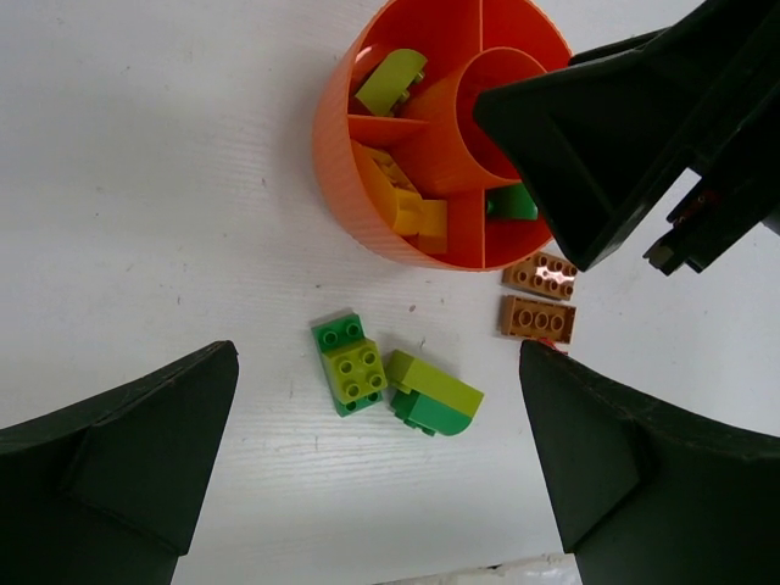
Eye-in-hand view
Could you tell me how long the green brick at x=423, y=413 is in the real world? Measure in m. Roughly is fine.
The maximum extent of the green brick at x=423, y=413 is roughly 0.05 m.
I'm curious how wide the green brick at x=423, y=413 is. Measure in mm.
To fit around the green brick at x=423, y=413, the fingers should spread 22 mm.
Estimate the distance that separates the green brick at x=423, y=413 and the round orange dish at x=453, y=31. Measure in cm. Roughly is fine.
The direct distance between the green brick at x=423, y=413 and the round orange dish at x=453, y=31 works out to 23 cm.
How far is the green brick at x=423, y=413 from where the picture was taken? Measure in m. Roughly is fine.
Relative to the camera, the green brick at x=423, y=413 sits at a depth of 0.32 m.
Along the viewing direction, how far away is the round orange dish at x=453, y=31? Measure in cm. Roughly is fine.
Looking through the camera, the round orange dish at x=453, y=31 is about 26 cm away.
